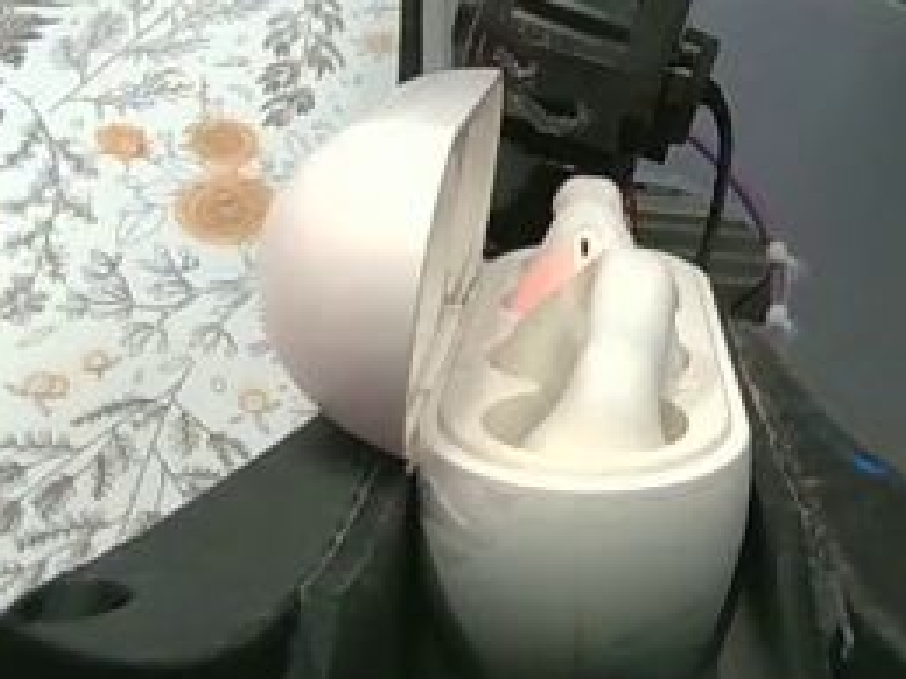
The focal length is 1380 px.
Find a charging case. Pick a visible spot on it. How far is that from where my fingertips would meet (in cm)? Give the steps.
Where the fingertips would meet: pixel (589, 343), depth ≈ 14.9 cm
Charging case: pixel (578, 565), depth ≈ 8.9 cm
Forward = object depth - fingertip depth = 8.9 - 14.9 = -6.0 cm
Right of the fingertips ≈ 0.0 cm
Down from the fingertips ≈ 0.7 cm
Distance = √(forward² + right² + down²) = √((-6.0)² + 0.0² + 0.7²) = 6.0 cm
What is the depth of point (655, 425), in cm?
9.8
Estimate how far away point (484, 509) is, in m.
0.09
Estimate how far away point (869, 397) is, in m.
0.54
